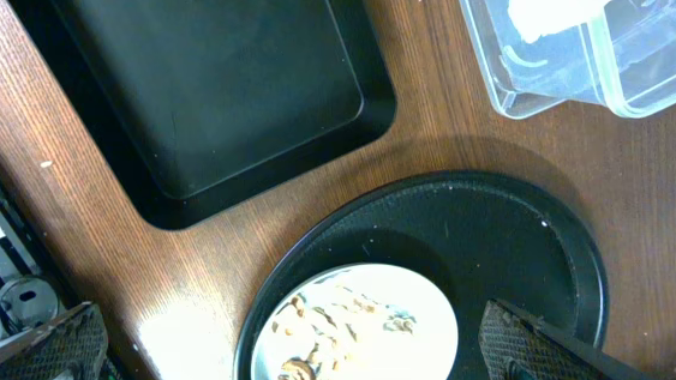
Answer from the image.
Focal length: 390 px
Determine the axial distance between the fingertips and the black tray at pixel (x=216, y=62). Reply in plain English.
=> I'd say 214 mm.
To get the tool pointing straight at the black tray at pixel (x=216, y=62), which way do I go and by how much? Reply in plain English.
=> Adjust 56 mm to the left and 29 mm up.
